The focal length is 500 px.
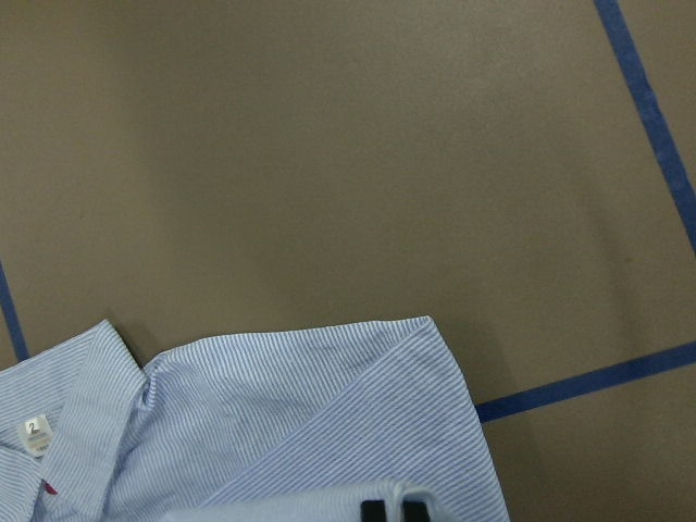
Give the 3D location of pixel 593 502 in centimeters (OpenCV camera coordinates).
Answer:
(12.1, 12.1, 25.0)

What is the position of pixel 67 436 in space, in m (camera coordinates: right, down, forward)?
(-0.173, 0.109, 0.308)

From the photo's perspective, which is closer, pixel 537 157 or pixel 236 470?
pixel 537 157

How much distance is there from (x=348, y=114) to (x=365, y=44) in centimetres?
4.0

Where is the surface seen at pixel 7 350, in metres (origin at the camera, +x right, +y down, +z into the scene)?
(-0.222, 0.059, 0.325)

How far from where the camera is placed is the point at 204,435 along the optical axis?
0.951ft

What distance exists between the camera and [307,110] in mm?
283

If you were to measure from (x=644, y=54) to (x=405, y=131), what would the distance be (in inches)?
4.81

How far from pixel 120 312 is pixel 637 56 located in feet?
1.043

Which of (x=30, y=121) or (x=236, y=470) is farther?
(x=30, y=121)

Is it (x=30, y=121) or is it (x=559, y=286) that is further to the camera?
(x=30, y=121)

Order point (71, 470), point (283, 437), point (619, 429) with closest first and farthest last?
point (619, 429)
point (283, 437)
point (71, 470)

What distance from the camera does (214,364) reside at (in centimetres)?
28.6

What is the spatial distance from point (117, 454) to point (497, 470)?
217 millimetres

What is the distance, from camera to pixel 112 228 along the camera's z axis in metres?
0.308

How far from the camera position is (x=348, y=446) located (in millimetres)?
273

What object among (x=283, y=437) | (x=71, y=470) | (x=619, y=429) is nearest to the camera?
(x=619, y=429)

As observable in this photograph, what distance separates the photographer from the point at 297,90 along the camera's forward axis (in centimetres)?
28.4

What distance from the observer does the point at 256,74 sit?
0.290m

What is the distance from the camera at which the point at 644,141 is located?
0.810 feet

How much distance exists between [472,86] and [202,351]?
208 millimetres

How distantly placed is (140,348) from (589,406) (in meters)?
0.252

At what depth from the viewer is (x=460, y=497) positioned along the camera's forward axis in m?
0.255
